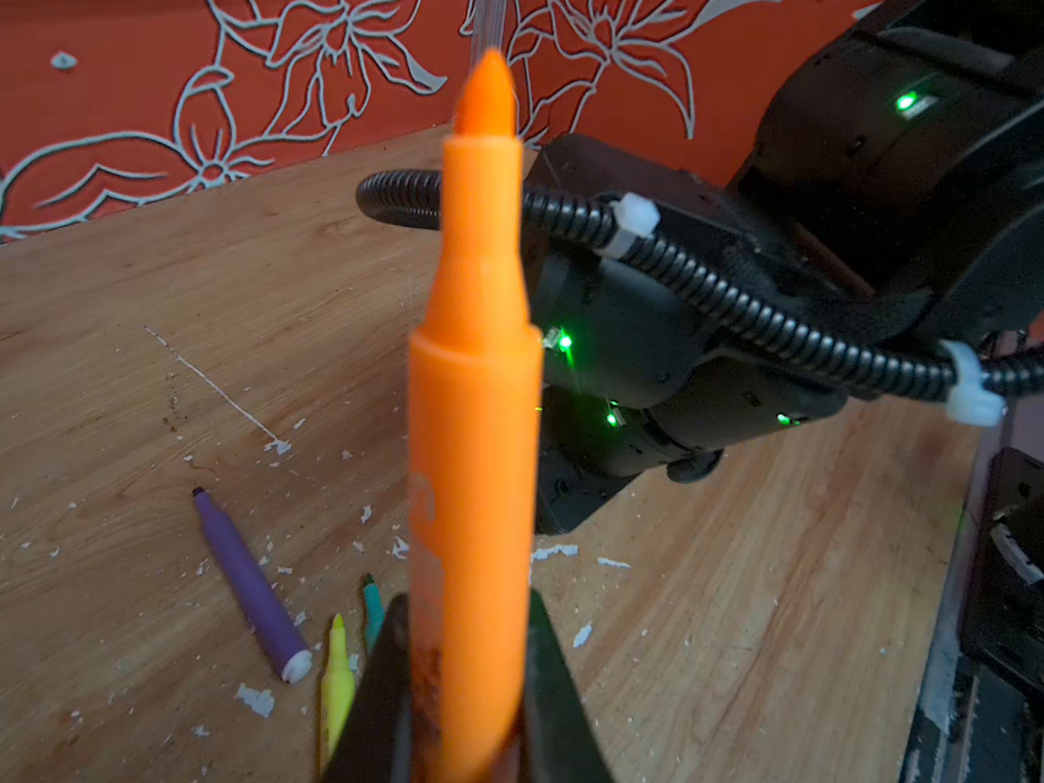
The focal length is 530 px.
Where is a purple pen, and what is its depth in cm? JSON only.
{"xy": [282, 643], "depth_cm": 25.6}
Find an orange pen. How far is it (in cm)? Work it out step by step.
Position in the image: (476, 341)
Edge pixels: (409, 430), (537, 430)
Span in pixels = 537 - 409 = 128 px
Real span ~ 1.5 cm
Depth = focal length * real span / span in pixels = 530 * 1.5 / 128 = 6.2 cm
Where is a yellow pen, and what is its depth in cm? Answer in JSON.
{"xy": [340, 679], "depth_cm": 24.9}
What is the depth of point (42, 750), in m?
0.227
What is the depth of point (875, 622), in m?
0.299
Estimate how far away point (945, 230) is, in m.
0.137
